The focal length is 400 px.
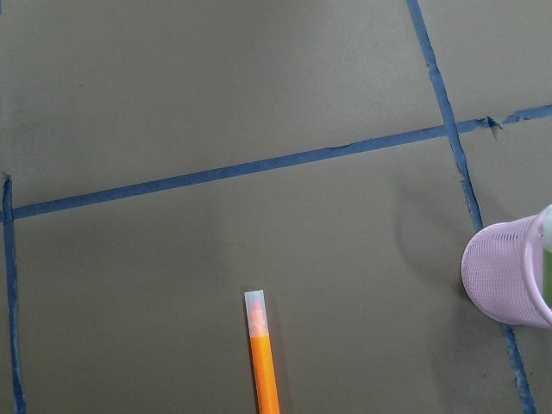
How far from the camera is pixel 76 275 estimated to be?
1.131 feet

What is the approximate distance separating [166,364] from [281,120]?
0.231 meters

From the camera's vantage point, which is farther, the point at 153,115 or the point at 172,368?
the point at 153,115

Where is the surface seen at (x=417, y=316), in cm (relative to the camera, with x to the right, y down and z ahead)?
(11.5, 8.7, 32.7)

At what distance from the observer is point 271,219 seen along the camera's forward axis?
34.7 cm

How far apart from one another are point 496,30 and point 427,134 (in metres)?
0.124

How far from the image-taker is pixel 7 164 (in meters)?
0.366

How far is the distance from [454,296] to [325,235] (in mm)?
116

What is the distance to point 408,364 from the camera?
321mm

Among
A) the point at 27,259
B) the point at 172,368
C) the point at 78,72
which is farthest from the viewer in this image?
the point at 78,72

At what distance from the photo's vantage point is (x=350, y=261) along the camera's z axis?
338 mm

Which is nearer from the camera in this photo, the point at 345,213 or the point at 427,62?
the point at 345,213

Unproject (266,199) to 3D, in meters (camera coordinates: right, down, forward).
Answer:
(-0.008, -0.008, 0.350)

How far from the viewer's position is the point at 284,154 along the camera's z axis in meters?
0.357

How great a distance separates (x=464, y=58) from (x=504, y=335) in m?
0.245

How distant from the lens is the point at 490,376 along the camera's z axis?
1.039ft

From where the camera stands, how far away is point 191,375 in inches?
12.82

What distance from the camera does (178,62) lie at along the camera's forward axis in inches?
14.89

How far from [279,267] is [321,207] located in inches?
2.48

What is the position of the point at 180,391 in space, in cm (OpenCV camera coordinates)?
(-7.7, 14.7, 32.4)

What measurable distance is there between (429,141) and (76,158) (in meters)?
0.318

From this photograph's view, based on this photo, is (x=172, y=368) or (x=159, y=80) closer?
(x=172, y=368)

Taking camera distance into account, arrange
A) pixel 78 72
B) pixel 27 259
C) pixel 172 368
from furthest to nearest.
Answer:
pixel 78 72, pixel 27 259, pixel 172 368
